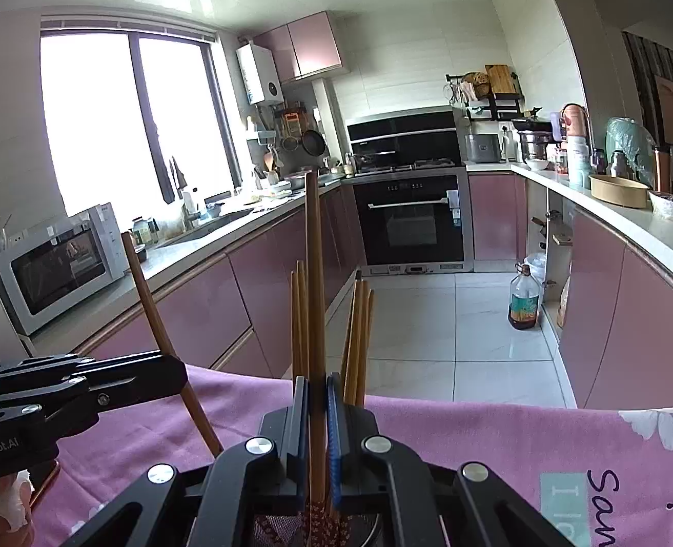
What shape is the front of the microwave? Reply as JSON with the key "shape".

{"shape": "rectangle"}

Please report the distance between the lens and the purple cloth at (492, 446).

0.23 m

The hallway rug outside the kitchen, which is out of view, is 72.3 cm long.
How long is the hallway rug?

The hallway rug is 72.3 cm long.

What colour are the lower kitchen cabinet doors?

Pinkish purple

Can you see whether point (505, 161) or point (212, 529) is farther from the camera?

point (505, 161)

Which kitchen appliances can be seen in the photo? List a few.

Microwave, built-in oven, wall-mounted water heater

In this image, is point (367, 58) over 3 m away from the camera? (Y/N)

N

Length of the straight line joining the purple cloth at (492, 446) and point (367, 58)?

2.90 m

